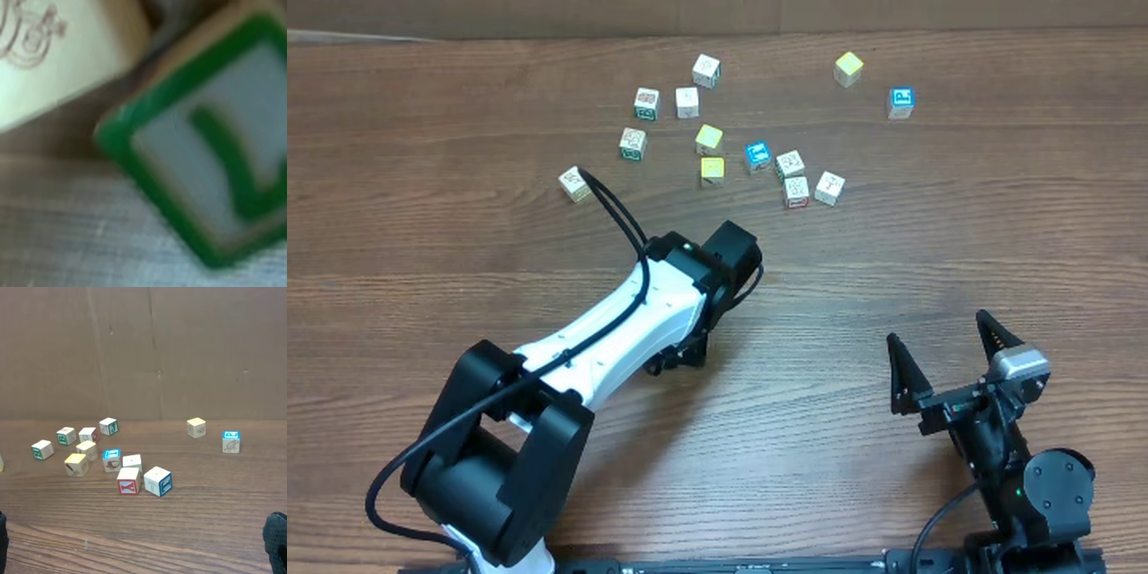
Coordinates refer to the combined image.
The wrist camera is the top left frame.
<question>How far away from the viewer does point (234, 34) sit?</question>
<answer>8 centimetres, roughly.</answer>
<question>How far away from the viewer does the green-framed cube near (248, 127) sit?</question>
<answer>8 centimetres, roughly.</answer>
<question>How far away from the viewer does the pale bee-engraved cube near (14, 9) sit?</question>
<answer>8 centimetres, roughly.</answer>
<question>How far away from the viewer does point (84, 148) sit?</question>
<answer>12 centimetres, roughly.</answer>
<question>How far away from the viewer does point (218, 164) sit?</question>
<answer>9 centimetres, roughly.</answer>
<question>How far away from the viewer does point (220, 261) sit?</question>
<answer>9 centimetres, roughly.</answer>
